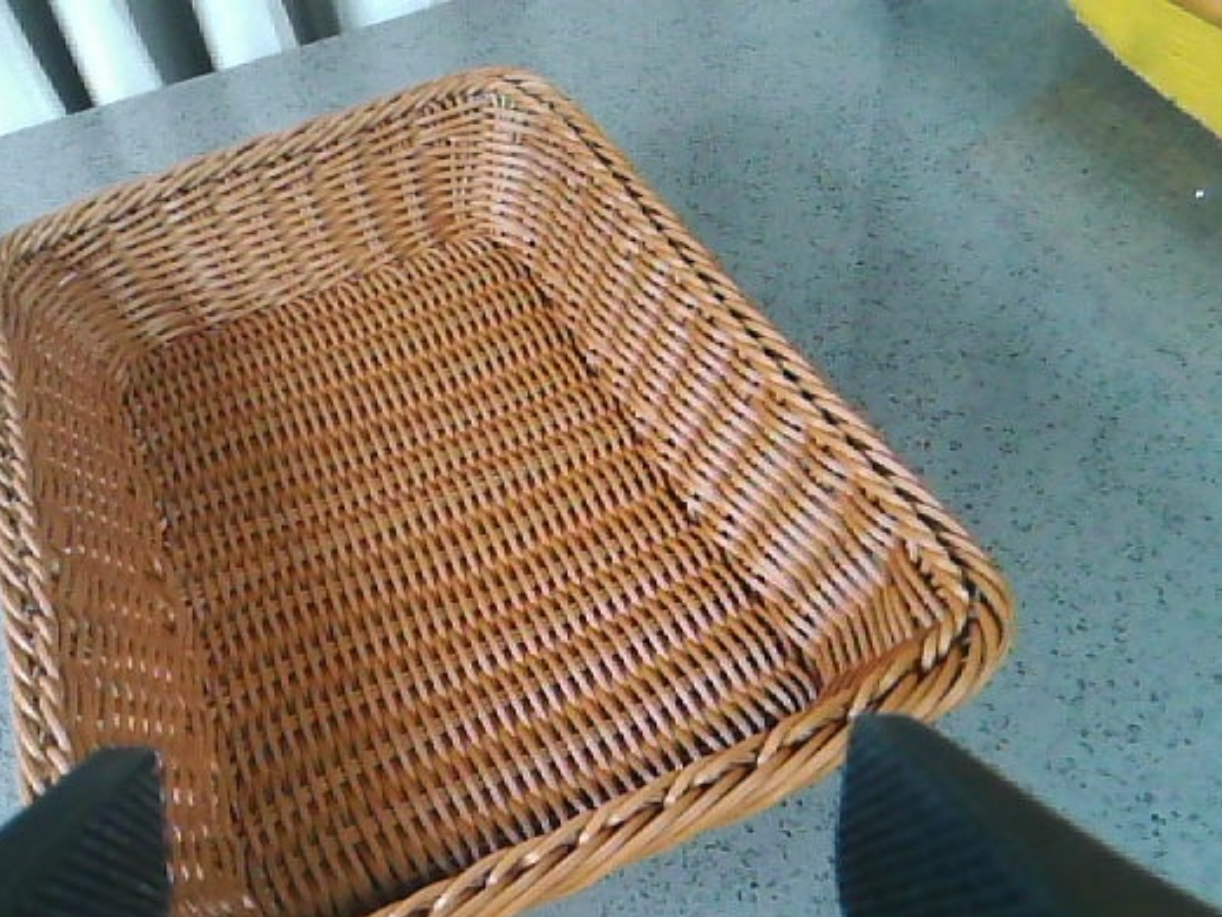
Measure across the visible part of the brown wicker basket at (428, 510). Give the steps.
Physical size ~ 23.8 cm
Opposite edges: (12, 688), (784, 340)
Apparent size = sqrt((784 - 12)**2 + (688 - 340)**2) = 847 px
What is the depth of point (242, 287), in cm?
47.7
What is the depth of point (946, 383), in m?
0.42
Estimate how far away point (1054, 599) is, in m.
0.35
